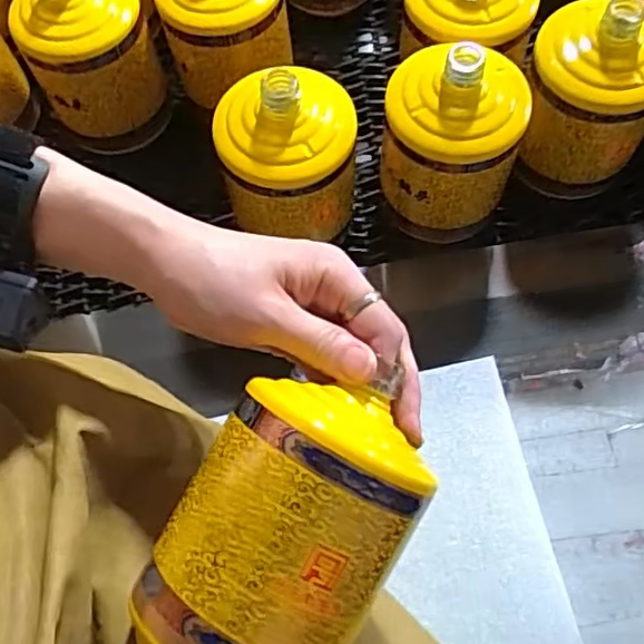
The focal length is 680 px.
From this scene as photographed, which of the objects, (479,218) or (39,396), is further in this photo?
(479,218)

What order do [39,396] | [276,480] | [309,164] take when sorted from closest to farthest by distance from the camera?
[276,480]
[39,396]
[309,164]

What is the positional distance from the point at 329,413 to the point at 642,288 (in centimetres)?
37.6

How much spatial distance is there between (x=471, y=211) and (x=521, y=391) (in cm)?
14.2

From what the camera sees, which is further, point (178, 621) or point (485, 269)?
point (485, 269)

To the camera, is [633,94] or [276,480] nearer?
[276,480]

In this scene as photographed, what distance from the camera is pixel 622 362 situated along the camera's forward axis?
516 millimetres

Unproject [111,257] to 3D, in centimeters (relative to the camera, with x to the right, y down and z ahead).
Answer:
(-9.8, -3.0, 31.8)

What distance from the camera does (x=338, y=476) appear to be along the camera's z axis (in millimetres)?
268

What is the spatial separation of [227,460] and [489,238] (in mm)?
364

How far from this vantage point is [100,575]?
336 millimetres

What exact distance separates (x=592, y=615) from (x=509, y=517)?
8.1 centimetres

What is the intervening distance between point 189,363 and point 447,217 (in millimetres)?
233

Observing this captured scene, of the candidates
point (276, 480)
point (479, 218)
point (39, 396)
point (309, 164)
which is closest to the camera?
point (276, 480)

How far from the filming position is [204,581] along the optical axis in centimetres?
27.1

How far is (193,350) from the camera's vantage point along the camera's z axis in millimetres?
547

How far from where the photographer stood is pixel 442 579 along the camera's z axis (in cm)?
46.1

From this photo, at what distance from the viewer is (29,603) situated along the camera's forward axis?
0.982ft

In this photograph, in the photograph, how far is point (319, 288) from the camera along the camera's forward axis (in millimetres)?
316

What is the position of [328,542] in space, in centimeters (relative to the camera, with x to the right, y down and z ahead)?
(0.2, 8.6, 26.7)

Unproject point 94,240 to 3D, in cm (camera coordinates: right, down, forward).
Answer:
(-10.5, -3.8, 31.5)

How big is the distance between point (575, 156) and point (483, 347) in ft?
0.521

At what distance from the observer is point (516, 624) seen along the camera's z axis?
44.7cm
